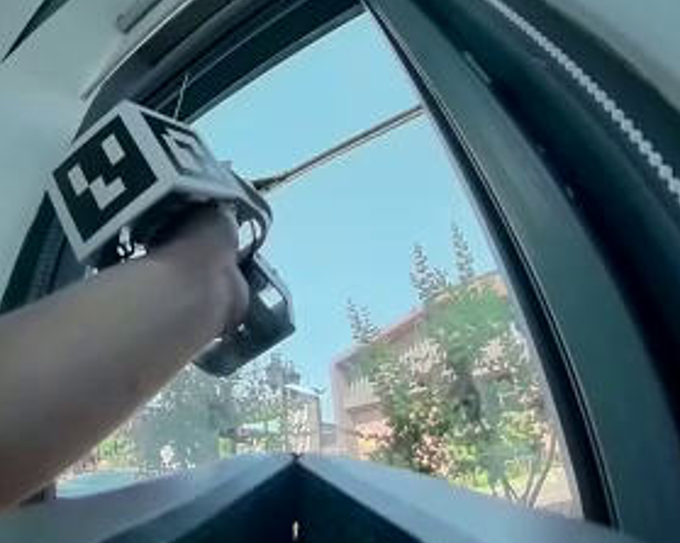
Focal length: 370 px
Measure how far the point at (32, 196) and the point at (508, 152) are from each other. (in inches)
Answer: Around 31.3 in.
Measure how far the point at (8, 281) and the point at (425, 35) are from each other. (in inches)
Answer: Around 27.5 in.
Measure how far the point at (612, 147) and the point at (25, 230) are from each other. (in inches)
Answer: Around 31.7 in.
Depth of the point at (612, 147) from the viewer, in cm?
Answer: Around 12.8 cm.
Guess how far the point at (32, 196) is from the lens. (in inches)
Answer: Around 22.7 in.
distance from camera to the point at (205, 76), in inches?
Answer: Around 22.2 in.
